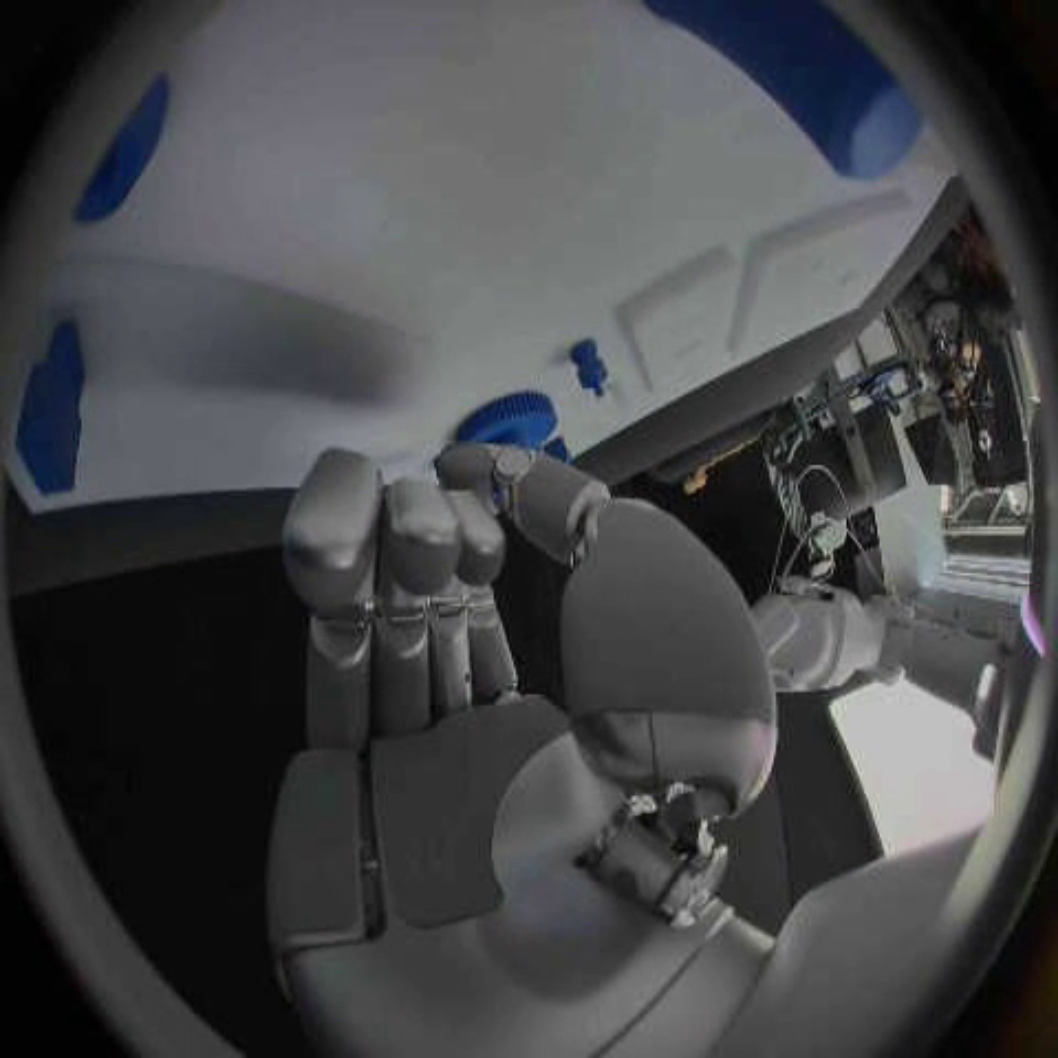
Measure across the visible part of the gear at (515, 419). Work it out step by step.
Actual span ≈ 4.9 cm
Edge pixels: (463, 419), (556, 419)
Span in the image = 556 - 463 = 93 px
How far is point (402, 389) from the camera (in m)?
0.108
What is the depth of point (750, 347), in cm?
16.8
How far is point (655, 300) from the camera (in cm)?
10.0
